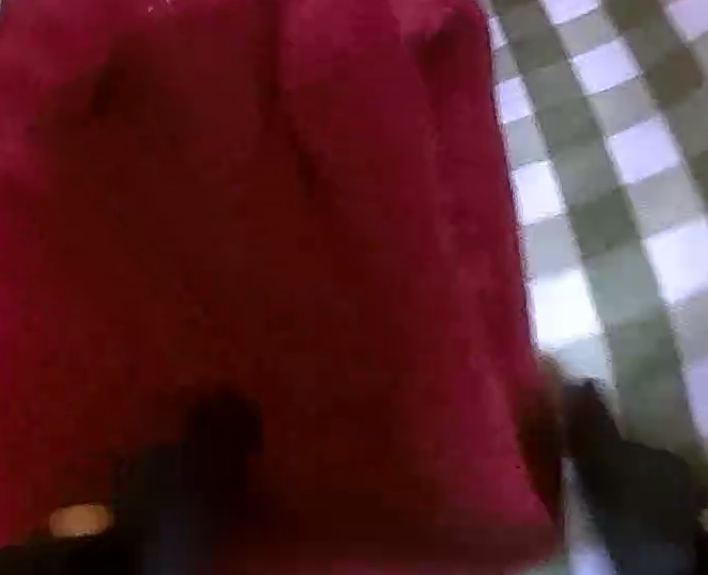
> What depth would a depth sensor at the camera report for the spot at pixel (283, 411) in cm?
13.2 cm
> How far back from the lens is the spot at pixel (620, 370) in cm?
12.3 cm
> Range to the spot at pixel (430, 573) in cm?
11.8 cm
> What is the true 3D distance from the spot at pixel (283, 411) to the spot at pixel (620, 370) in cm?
6.8 cm
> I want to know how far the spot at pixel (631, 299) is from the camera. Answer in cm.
12.8 cm
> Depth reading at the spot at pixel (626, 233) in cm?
13.5 cm
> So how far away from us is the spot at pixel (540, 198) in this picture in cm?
14.9 cm
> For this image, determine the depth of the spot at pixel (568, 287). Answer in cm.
13.7 cm
